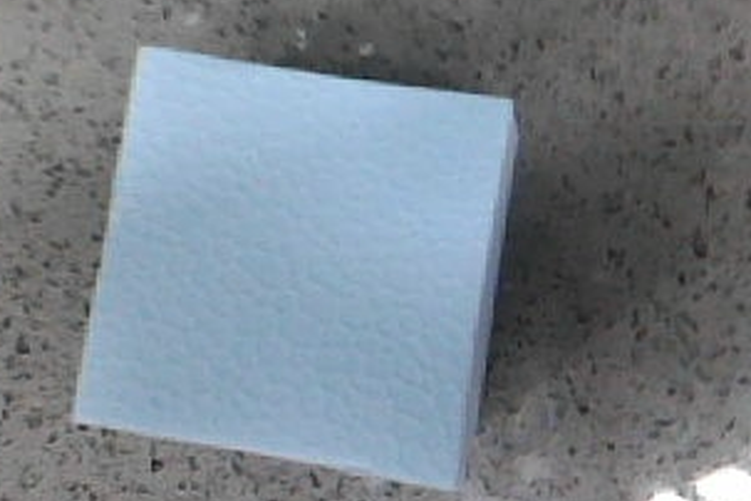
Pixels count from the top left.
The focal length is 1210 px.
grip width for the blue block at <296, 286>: 0.06 m
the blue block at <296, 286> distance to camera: 0.18 m
